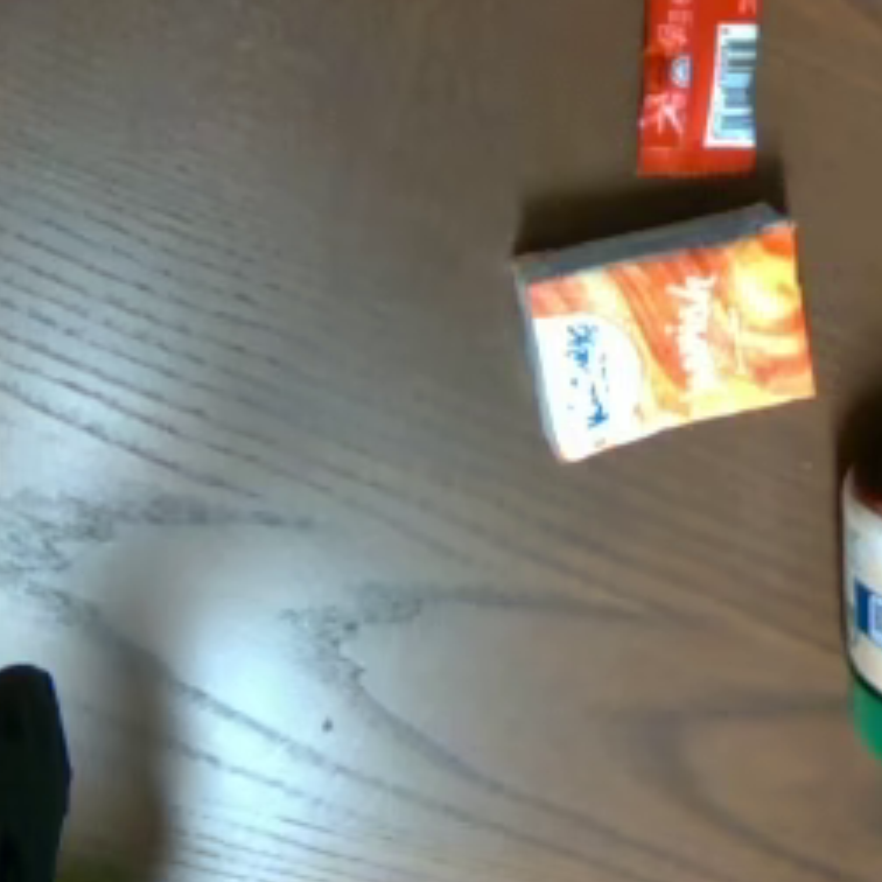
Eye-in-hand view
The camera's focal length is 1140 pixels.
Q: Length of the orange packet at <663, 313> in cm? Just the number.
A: 7.2
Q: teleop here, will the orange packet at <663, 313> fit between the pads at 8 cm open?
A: yes
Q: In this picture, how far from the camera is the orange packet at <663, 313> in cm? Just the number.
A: 29.3
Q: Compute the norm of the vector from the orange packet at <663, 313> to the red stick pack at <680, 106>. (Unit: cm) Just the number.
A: 5.6
